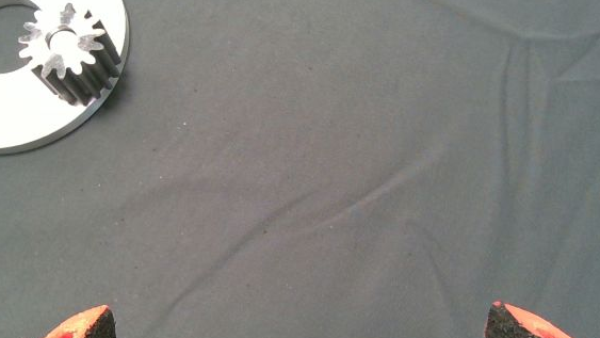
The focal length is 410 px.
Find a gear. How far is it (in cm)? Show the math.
Location: (71, 51)
Endpoints: (42, 80), (101, 21)
Span in the image = √((101 - 42)² + (80 - 21)²) = 83 px
Physical span ≈ 4.0 cm
Depth = focal length · physical span / span in the image = 410 · 4.0 / 83 = 19.8 cm
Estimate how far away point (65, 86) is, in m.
0.199
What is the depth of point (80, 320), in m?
0.090
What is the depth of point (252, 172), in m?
0.215
